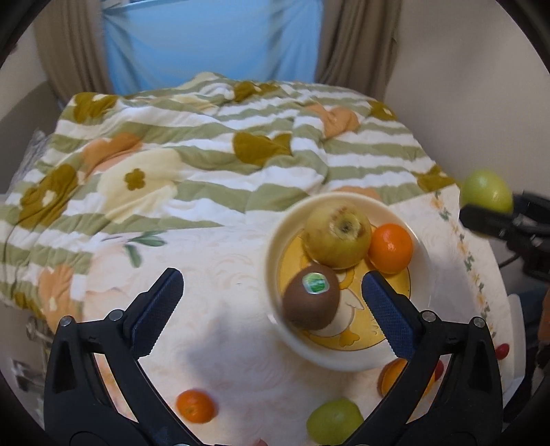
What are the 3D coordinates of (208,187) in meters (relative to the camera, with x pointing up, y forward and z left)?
(0.059, 0.527, 0.169)

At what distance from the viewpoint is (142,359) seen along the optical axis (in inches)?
5.78

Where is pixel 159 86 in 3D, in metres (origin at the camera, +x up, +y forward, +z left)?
(0.784, 1.028, 0.723)

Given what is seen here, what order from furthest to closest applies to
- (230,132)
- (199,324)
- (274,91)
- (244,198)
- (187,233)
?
(274,91), (230,132), (244,198), (187,233), (199,324)

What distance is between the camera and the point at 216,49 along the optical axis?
0.95 m

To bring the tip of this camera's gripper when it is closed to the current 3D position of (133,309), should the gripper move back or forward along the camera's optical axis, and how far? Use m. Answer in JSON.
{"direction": "back", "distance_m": 0.064}

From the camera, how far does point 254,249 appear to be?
23.9cm

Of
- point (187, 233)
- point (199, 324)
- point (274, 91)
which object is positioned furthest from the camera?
point (274, 91)

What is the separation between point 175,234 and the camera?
0.833 ft

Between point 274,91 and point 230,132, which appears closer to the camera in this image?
point 230,132

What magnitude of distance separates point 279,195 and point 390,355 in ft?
1.23

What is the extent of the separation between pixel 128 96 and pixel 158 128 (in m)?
0.57

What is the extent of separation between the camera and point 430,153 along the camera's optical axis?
0.82 metres

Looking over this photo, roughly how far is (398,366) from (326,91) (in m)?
1.14

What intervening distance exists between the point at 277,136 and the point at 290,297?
23.16 inches

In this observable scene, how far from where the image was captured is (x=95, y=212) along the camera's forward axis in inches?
17.47

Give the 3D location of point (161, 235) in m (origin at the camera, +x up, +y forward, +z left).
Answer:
(-0.034, 0.249, 0.147)

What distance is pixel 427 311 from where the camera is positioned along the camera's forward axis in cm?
6.4

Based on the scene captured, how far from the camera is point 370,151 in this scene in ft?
2.23

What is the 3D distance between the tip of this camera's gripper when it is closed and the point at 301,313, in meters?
0.06

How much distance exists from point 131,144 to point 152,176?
0.21m

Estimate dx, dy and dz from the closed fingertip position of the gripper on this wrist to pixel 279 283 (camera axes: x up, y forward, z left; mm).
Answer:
(-41, 77, -6)

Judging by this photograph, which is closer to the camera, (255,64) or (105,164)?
(105,164)

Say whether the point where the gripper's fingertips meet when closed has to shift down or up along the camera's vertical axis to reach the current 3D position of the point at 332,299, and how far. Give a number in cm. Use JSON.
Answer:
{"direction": "down", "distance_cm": 4.3}

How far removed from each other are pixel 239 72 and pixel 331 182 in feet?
3.33

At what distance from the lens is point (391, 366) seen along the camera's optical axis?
0.484 feet

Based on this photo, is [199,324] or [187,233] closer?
[199,324]
